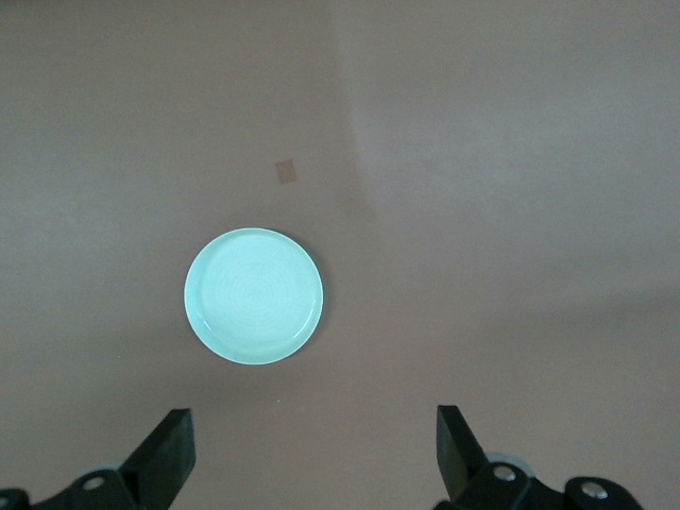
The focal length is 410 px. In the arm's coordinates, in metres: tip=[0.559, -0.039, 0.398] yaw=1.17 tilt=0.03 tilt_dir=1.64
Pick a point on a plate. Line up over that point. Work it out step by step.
Plate: at (253, 289)
Going straight down, the gripper lands at: (329, 282)
Gap right in the picture ≈ -0.104 m
Gap up in the picture ≈ -0.007 m
Picture right, in the arm's axes = (cos(yaw), sin(yaw)) = (cos(1.17), sin(1.17)) = (0.390, 0.921)
Picture up, in the arm's axes = (-sin(yaw), cos(yaw)) = (-0.921, 0.390)
Move = gap right · picture right + gap up · picture up = -0.104 · (0.390, 0.921) + (-0.007) · (-0.921, 0.390) = (-0.034, -0.099) m
Goal = tip + move = (0.559, -0.039) + (-0.034, -0.099) = (0.525, -0.138) m
Distance to move = √((-0.034)² + (-0.099)²) = 0.105 m
Lined up before moving (within 0.02 m)? 0.105 ≥ 0.02, so no
